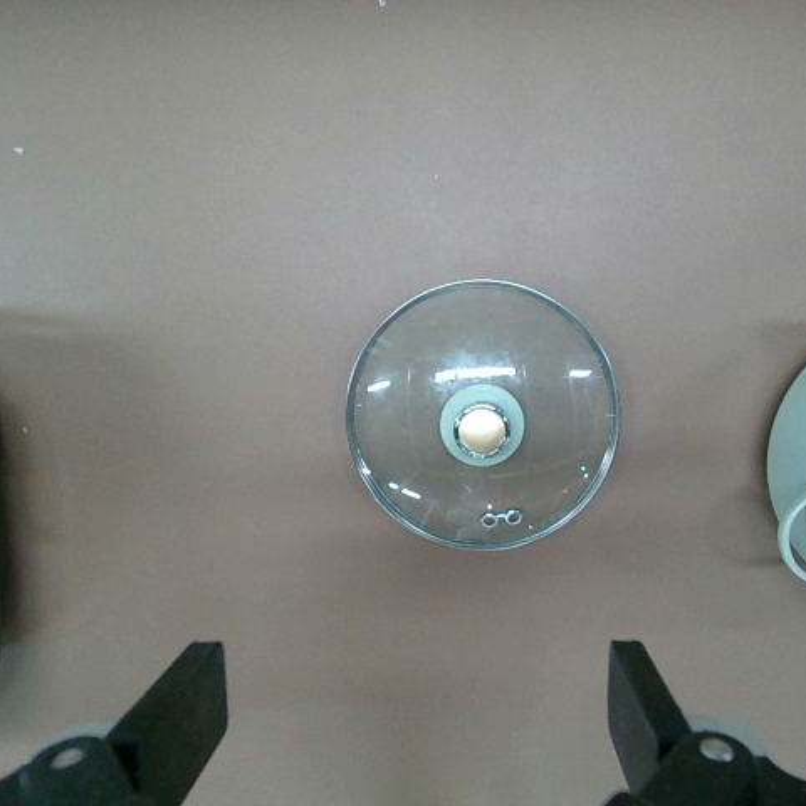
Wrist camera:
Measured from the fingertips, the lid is 40 cm away.
